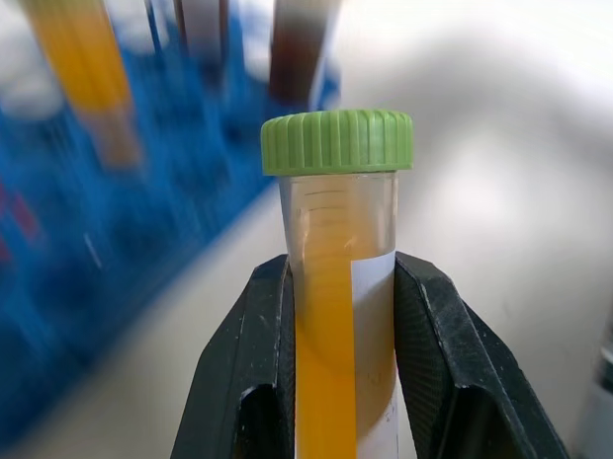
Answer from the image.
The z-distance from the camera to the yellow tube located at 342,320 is 8.4 centimetres.
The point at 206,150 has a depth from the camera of 18.4 centimetres.
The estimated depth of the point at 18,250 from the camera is 15.0 centimetres.
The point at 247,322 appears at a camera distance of 6.9 centimetres.
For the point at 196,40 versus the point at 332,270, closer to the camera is the point at 332,270.
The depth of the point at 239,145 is 19.0 centimetres.
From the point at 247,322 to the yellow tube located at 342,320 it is 2.4 centimetres.
